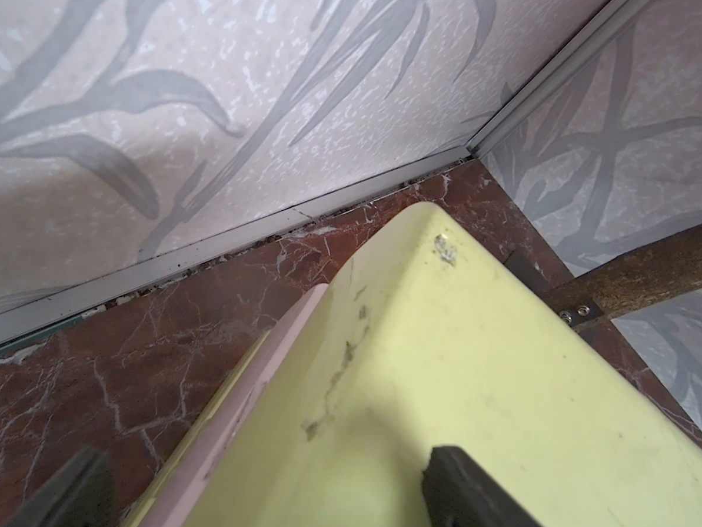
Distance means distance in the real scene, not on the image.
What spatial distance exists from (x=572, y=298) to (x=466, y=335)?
0.426 m

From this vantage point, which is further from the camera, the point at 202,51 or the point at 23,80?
the point at 202,51

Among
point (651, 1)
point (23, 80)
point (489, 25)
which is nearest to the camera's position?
point (23, 80)

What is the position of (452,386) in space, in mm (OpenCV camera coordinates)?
(27, 33, 124)

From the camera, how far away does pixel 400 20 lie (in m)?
0.312

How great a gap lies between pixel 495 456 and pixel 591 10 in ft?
2.105

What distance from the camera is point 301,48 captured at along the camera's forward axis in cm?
26.0

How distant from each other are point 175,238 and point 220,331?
93mm

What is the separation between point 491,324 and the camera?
0.481 ft

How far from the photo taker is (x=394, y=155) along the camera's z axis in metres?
0.568

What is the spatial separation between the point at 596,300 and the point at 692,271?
81mm

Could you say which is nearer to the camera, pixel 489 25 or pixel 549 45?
pixel 489 25

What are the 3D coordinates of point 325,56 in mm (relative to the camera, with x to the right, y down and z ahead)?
(-21, -141, 284)

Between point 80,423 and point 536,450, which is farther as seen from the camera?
point 80,423

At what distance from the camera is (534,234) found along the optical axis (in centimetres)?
67.3

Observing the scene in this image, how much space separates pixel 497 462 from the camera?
12.1 centimetres

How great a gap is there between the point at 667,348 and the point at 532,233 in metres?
0.251

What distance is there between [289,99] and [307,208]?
17.3 centimetres

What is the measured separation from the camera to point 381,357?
0.113 metres

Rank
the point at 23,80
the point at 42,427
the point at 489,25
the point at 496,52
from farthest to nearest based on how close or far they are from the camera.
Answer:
the point at 496,52 > the point at 489,25 > the point at 42,427 > the point at 23,80

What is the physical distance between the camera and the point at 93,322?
10.85 inches

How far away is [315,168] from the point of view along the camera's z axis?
430 millimetres

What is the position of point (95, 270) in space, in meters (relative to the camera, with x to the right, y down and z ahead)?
(-0.216, 0.006, 0.298)
